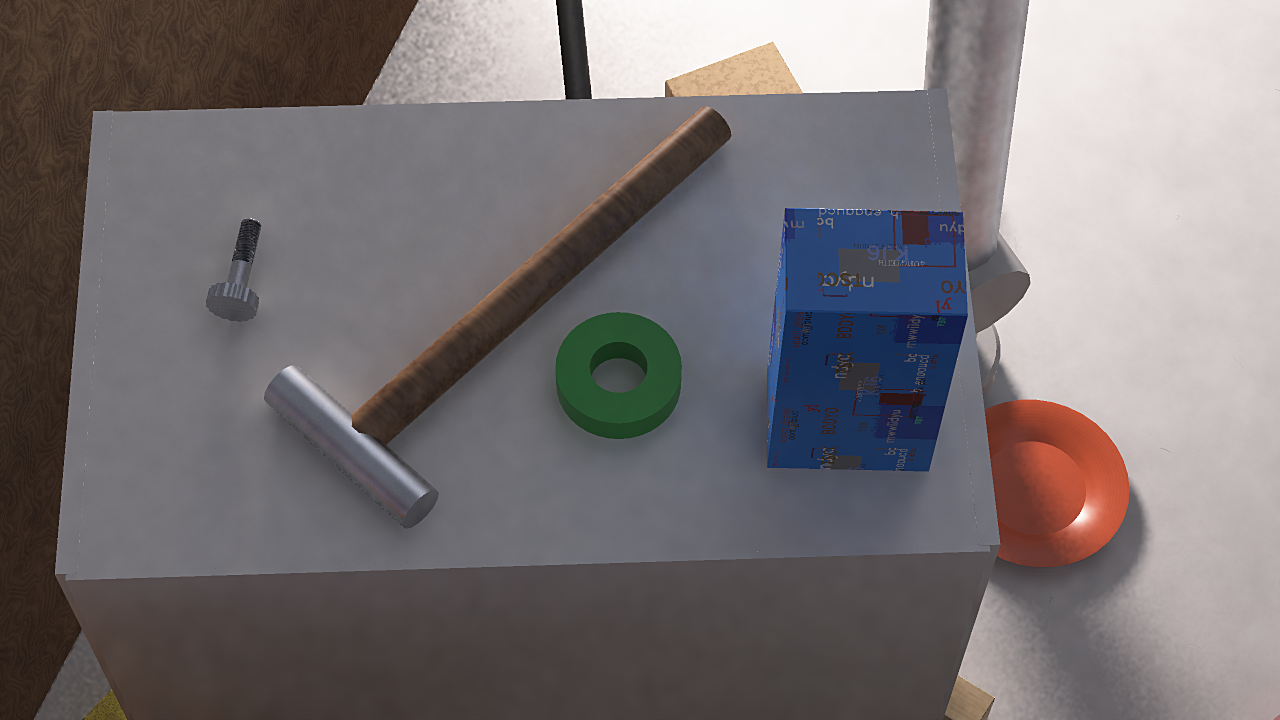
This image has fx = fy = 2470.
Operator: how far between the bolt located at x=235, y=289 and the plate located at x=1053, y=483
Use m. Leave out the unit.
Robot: 0.85
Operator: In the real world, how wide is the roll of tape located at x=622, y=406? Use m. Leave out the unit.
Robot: 0.07
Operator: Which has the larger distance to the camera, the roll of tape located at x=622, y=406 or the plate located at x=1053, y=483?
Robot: plate
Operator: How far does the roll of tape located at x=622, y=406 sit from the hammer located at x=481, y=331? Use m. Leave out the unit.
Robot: 0.09
